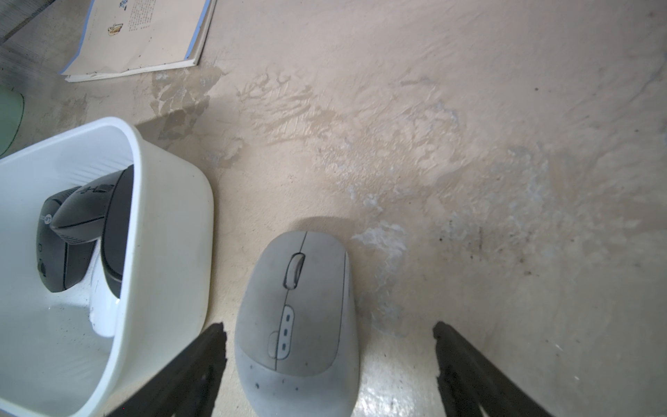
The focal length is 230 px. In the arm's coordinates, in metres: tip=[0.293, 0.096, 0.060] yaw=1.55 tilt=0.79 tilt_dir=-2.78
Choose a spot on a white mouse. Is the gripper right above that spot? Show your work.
White mouse: at (295, 336)
Spot straight below the gripper: (347, 328)
Offset right in the picture ~ -0.024 m
Offset up in the picture ~ -0.003 m
Picture right, in the arm's axes = (cos(yaw), sin(yaw)) = (cos(1.55), sin(1.55)) = (0.021, 1.000)
Picture up, in the arm's axes = (-sin(yaw), cos(yaw)) = (-1.000, 0.021)
Move = offset right * picture right + offset up * picture up = -0.024 * (0.021, 1.000) + (-0.003) * (-1.000, 0.021) = (0.002, -0.024) m
New position = tip + move = (0.293, 0.096) + (0.002, -0.024) = (0.295, 0.072) m
Length of the move = sqrt(0.002**2 + (-0.024)**2) = 0.024 m
Lined up (within 0.02 m)? 0.024 >= 0.02, so no
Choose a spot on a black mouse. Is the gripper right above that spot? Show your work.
Black mouse: at (63, 259)
Spot straight below the gripper: (347, 328)
Offset right in the picture ~ -0.291 m
Offset up in the picture ~ 0.034 m
Picture right, in the arm's axes = (cos(yaw), sin(yaw)) = (cos(1.55), sin(1.55)) = (0.021, 1.000)
Picture up, in the arm's axes = (-sin(yaw), cos(yaw)) = (-1.000, 0.021)
Move = offset right * picture right + offset up * picture up = -0.291 * (0.021, 1.000) + 0.034 * (-1.000, 0.021) = (-0.040, -0.290) m
New position = tip + move = (0.293, 0.096) + (-0.040, -0.290) = (0.253, -0.194) m
Length of the move = sqrt((-0.040)**2 + (-0.290)**2) = 0.293 m
Lined up (within 0.02 m)? 0.293 >= 0.02, so no
